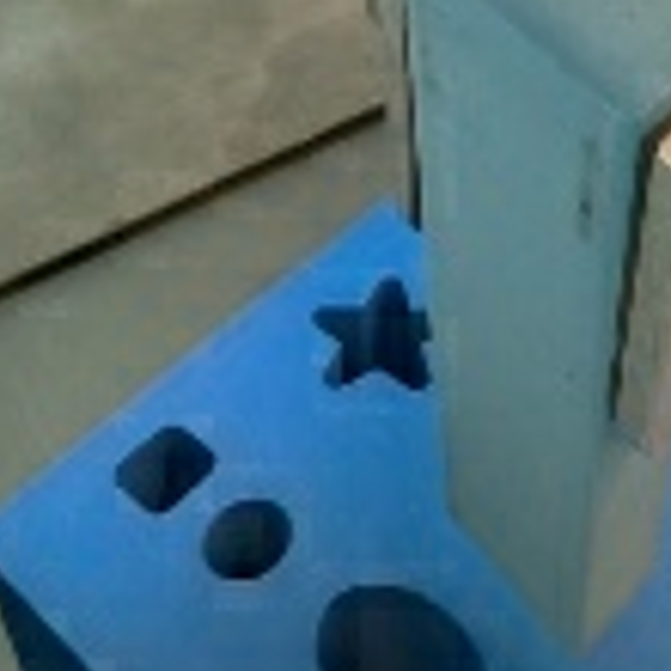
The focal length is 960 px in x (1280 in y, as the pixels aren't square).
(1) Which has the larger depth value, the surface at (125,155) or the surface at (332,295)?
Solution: surface at (125,155)
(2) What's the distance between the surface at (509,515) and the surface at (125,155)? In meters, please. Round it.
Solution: 0.30
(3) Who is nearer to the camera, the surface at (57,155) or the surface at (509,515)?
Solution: surface at (509,515)
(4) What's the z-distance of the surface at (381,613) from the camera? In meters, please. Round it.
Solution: 0.23
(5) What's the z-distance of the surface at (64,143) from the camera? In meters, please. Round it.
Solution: 0.43
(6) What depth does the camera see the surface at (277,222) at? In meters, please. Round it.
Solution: 0.44
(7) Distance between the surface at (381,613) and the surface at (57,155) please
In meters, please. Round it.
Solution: 0.26
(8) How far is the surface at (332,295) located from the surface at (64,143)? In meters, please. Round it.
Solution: 0.18
